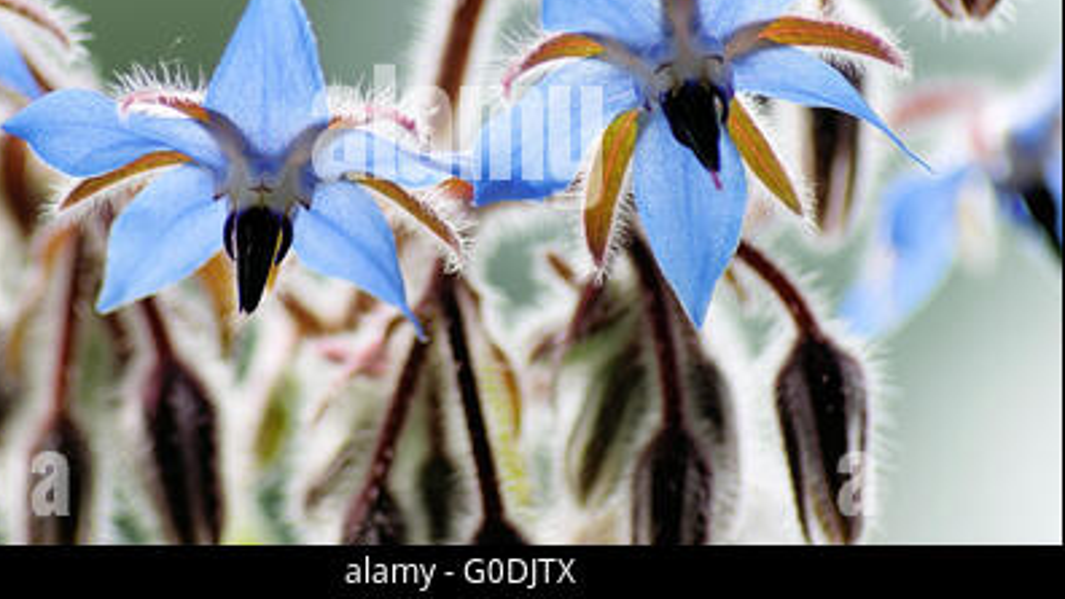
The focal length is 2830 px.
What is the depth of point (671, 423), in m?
0.170
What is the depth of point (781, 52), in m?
0.155
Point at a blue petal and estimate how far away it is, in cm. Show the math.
Position in the image: (100, 135)
Endpoints: (4, 124), (213, 146)
Span in pixels = √((213 - 4)² + (146 - 124)²) = 210 px
Actual span ≈ 1.1 cm
Depth = focal length × actual span / span in pixels = 2830 × 1.1 / 210 = 14.8 cm
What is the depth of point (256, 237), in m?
0.153
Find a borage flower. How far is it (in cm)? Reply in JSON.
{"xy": [673, 79], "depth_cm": 15.5}
